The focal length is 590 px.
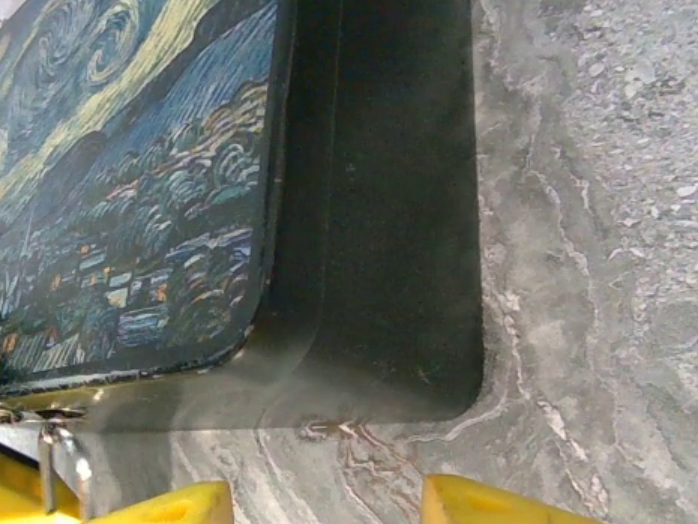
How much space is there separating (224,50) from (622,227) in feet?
0.341

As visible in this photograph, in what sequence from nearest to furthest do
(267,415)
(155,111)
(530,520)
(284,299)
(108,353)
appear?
(530,520)
(284,299)
(108,353)
(155,111)
(267,415)

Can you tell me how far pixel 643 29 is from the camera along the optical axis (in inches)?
6.40

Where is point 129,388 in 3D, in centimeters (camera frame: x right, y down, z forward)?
(-4.5, 2.6, 11.7)

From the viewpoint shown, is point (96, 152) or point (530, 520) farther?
point (96, 152)

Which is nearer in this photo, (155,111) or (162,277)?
(162,277)

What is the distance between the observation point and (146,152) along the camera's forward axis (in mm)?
135

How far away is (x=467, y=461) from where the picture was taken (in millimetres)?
152

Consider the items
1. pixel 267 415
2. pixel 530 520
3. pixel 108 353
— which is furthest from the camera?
pixel 267 415

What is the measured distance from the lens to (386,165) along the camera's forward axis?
0.441 ft

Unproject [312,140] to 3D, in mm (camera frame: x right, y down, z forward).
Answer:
(-7, -23, 111)

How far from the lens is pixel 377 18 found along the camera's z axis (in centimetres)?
14.5

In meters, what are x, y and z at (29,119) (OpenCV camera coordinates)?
(-0.111, -0.049, 0.199)

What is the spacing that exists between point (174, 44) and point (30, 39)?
12.4cm

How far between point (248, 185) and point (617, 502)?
105mm

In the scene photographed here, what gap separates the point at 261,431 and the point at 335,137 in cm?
12.2

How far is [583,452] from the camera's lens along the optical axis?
136 mm

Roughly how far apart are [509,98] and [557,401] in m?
0.092

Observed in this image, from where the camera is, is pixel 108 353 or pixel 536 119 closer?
pixel 108 353

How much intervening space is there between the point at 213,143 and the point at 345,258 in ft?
0.116

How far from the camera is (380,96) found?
0.453ft

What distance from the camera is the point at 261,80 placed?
11.3 centimetres

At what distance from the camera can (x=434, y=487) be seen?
85mm
